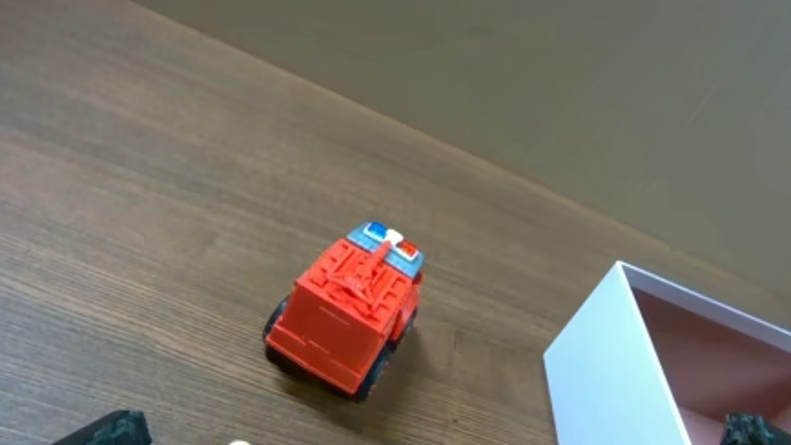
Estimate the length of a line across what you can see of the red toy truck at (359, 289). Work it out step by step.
Real size ≈ 8.5 cm
Opposite edges: (309, 372), (396, 231)
Size in pixels = √((396 − 309)² + (372 − 231)²) = 166 px
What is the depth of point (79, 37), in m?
0.475
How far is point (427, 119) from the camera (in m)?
0.616
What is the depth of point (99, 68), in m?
0.451
